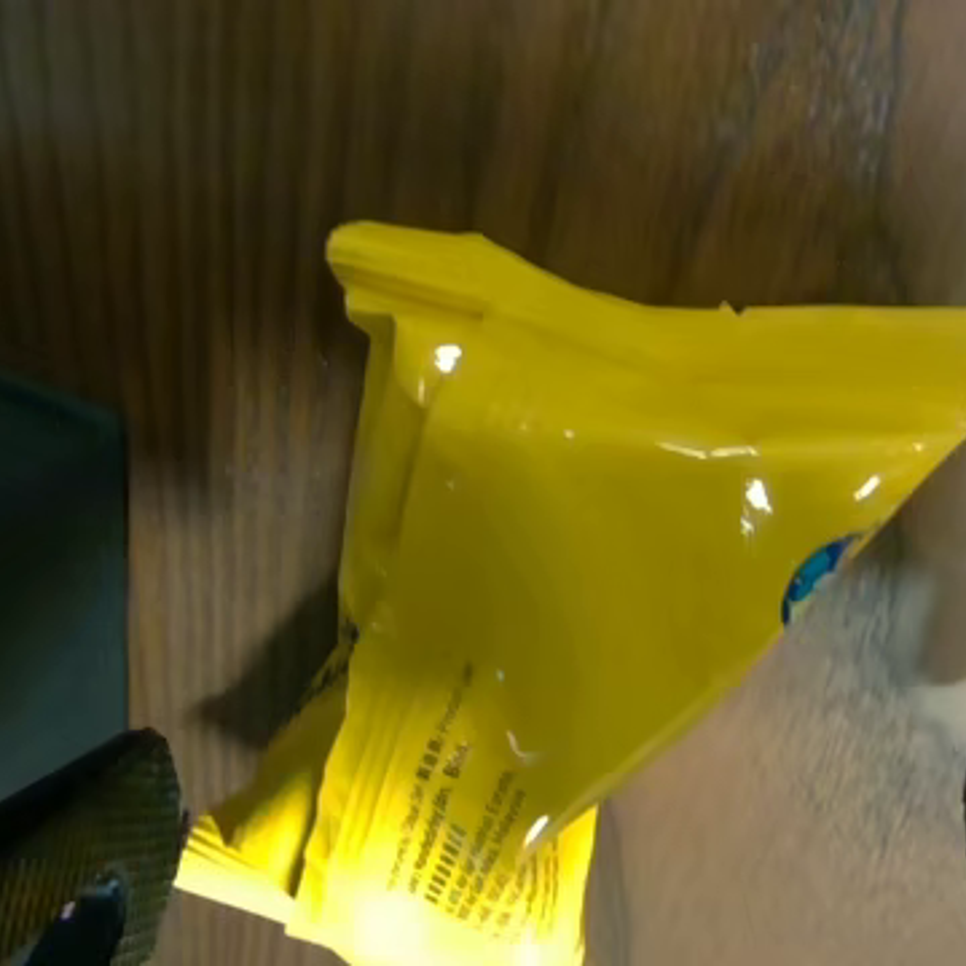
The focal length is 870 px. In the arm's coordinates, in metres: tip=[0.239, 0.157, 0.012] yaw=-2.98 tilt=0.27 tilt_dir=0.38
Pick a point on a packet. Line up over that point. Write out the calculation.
Packet: pixel (597, 591)
Where the gripper would land: (559, 797)
Gap right in the image ≈ 0.004 m
Gap up in the image ≈ 0.029 m
Image right, in the arm's axes = (cos(yaw), sin(yaw)) = (cos(-2.98), sin(-2.98)) = (-0.987, -0.161)
Image up, in the arm's axes = (-sin(yaw), cos(yaw)) = (0.161, -0.987)
Move = gap right × image right + gap up × image up = 0.004 × (-0.987, -0.161) + 0.029 × (0.161, -0.987) = (0.001, -0.029) m
Target = tip + move = (0.239, 0.157) + (0.001, -0.029) = (0.240, 0.128) m
Length of the move = √(0.001² + (-0.029)²) = 0.029 m
Lined up before the move (within 0.02 m)? 0.029 ≥ 0.02, so no
